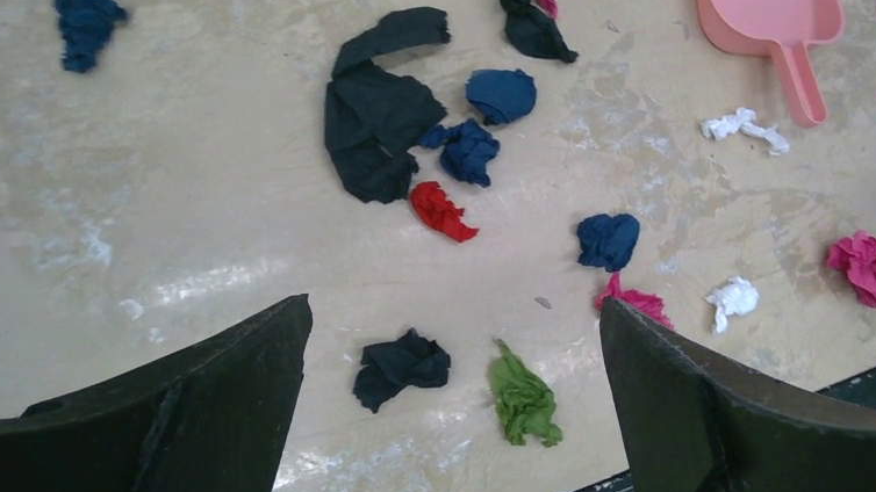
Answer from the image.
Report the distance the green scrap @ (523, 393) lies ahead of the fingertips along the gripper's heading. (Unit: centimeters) 6.7 cm
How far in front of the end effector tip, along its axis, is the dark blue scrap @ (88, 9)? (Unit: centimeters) 22.9 cm
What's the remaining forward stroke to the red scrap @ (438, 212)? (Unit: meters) 0.161 m
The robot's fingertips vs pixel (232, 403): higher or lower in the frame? higher
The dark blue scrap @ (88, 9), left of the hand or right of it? left
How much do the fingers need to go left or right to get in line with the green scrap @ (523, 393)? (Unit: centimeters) right by 3.8 cm
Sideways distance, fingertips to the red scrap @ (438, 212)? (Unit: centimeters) left by 2.2 cm
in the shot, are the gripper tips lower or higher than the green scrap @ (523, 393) higher
